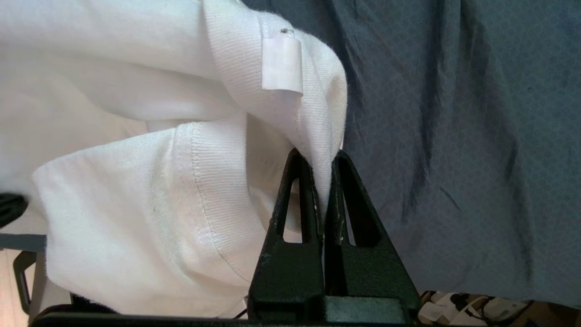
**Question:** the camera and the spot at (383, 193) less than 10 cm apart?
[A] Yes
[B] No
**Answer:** B

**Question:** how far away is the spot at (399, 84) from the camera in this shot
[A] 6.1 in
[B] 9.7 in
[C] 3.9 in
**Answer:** B

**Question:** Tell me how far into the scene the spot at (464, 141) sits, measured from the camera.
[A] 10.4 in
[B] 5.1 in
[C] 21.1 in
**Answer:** A

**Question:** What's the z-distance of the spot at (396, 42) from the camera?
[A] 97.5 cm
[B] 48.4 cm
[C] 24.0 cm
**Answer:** C

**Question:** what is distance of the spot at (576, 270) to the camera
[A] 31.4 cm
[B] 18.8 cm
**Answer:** A

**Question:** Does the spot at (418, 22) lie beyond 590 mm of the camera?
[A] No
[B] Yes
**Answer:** A

